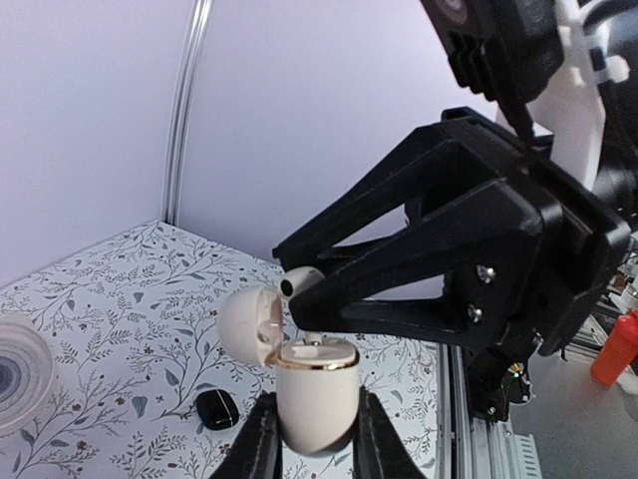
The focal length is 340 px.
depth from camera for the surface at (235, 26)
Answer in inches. 25.6 inches
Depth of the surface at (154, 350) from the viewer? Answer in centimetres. 41.5 centimetres
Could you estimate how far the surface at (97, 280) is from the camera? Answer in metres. 0.513 metres
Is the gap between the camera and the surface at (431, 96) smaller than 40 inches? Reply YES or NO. YES
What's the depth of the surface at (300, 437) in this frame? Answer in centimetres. 7.2 centimetres
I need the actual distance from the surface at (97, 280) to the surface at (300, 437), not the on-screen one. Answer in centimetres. 58.4 centimetres
